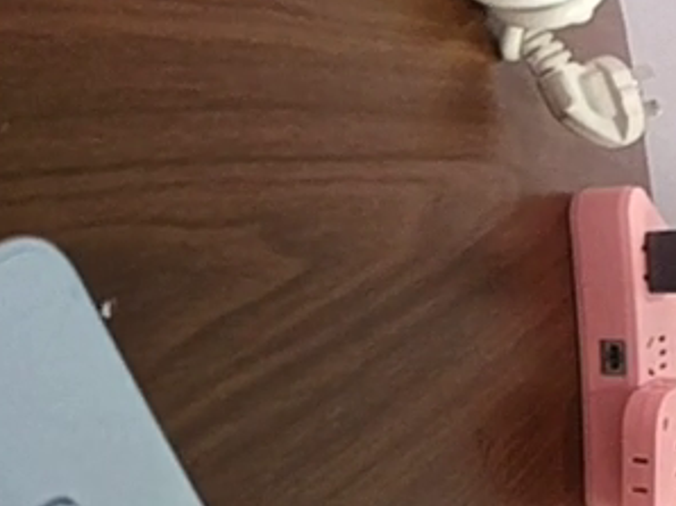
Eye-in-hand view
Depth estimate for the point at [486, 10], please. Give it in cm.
27.6
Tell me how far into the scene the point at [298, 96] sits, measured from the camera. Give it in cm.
17.7
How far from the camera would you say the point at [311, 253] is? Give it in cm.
17.5
